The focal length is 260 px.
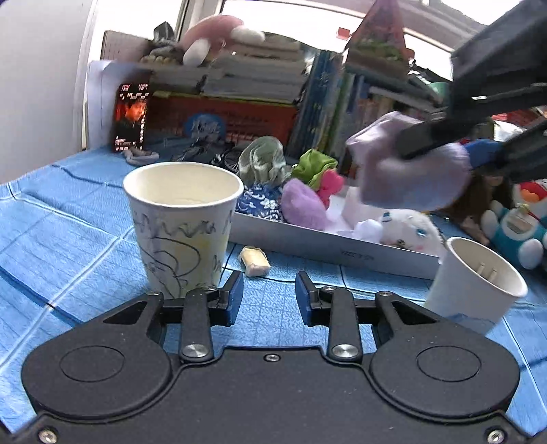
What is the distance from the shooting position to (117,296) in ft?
0.529

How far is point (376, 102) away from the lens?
52.5 centimetres

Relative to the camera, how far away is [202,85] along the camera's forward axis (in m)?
0.509

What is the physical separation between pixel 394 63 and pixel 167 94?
56.1 cm

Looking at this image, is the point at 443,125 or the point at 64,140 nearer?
the point at 443,125

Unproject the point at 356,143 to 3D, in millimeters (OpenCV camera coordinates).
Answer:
(55, -47, 157)

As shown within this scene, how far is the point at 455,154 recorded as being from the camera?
4.42 inches

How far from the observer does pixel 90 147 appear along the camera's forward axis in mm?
425

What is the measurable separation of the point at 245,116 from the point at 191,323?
1.708 ft

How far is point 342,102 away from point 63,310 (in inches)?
23.80

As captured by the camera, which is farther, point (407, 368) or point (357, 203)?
point (357, 203)

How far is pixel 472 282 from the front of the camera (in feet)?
0.386

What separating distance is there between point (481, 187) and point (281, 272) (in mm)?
532

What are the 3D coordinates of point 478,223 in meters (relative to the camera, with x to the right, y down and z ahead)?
(0.462, 0.017, 0.433)

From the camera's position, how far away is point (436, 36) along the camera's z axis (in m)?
0.527

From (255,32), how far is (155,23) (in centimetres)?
31.7

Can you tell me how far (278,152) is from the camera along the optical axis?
34.7 centimetres

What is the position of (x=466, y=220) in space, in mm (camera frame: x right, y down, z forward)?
(443, 10, 458)

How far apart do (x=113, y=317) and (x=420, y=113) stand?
0.677 meters

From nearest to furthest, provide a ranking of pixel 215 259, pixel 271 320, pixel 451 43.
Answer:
pixel 215 259, pixel 271 320, pixel 451 43

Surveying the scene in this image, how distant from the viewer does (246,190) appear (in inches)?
12.00

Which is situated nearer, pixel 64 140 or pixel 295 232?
pixel 295 232

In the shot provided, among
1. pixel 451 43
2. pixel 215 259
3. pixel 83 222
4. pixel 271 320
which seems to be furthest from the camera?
pixel 451 43
